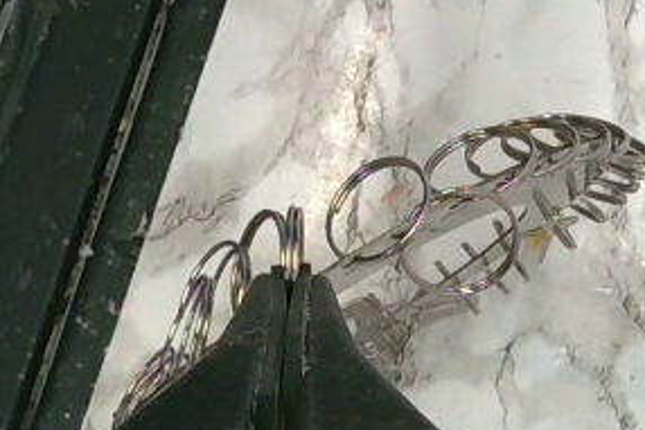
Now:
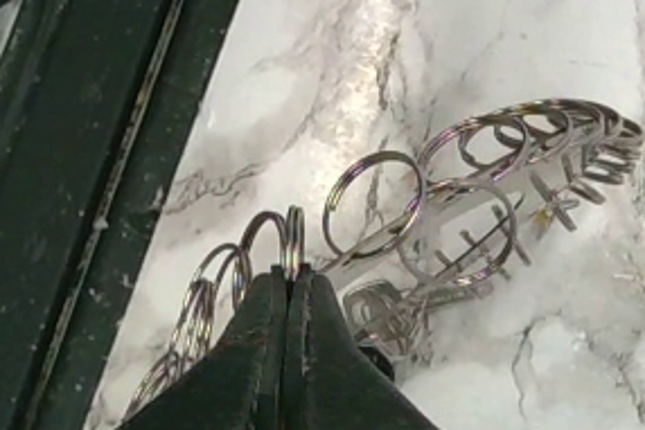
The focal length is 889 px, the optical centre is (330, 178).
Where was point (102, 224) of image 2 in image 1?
[88, 251]
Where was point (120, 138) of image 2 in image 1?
[103, 166]
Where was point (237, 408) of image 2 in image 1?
on the gripper
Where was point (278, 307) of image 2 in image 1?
on the gripper
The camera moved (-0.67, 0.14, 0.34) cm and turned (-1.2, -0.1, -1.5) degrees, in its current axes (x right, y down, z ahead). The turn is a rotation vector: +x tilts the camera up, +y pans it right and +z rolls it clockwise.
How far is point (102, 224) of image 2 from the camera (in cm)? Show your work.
Match in image 1: (88, 251)
Lens distortion: small
With the camera's turn undone = (88, 251) rotated by (1.2, 0.1, 1.5) degrees = (88, 226)
Parallax in x = 88 - 102 = -14 px
Pixels from centre = 88 - 330 = -242 px
Depth = (focal length * move right - pixels from centre * move ahead) / parallax = (889 * (-0.67) - (-242) * 0.34) / (-14) = (-595.63 - (-82.28)) / (-14) = -513.35 / (-14) = 36.7 cm
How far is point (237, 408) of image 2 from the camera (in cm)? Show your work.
Match in image 1: it moves with the camera, so can't triangulate
Depth ≈ 9.0 cm
